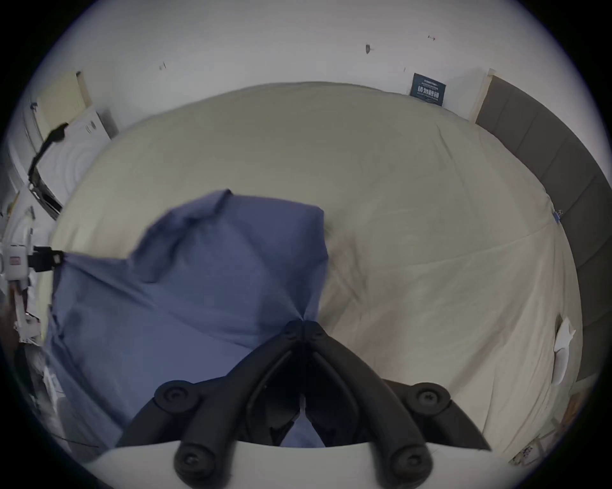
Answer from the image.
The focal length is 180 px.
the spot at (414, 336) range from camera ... 116 millimeters
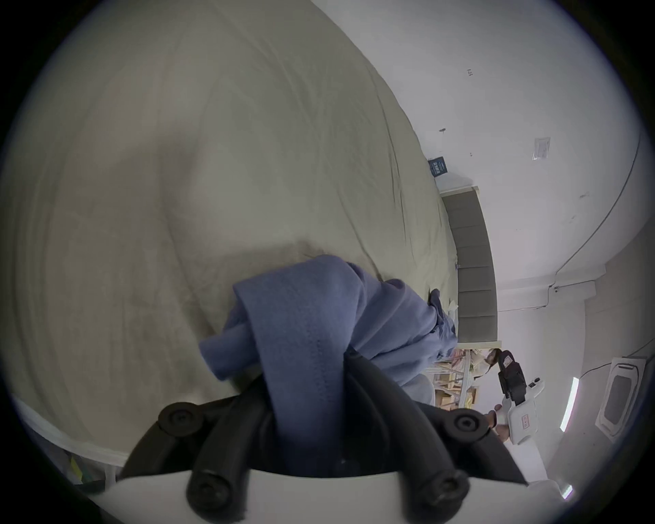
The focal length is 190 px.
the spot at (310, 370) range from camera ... 71 millimeters
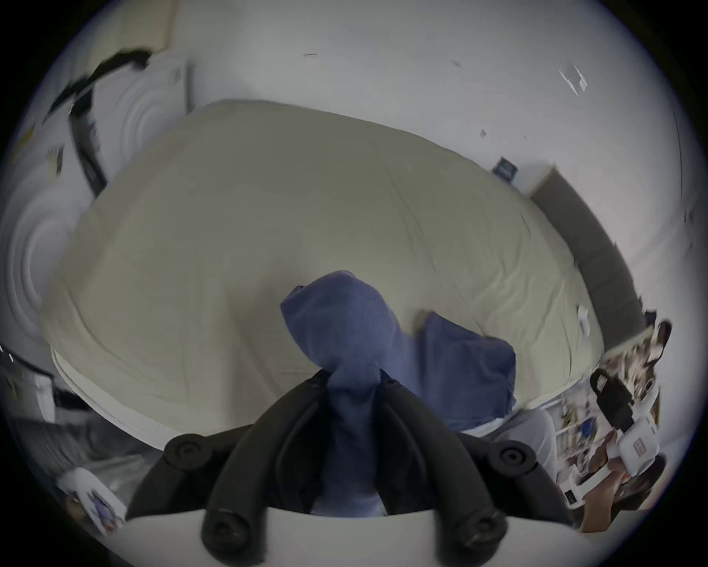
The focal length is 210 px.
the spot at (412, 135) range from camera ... 841 millimeters
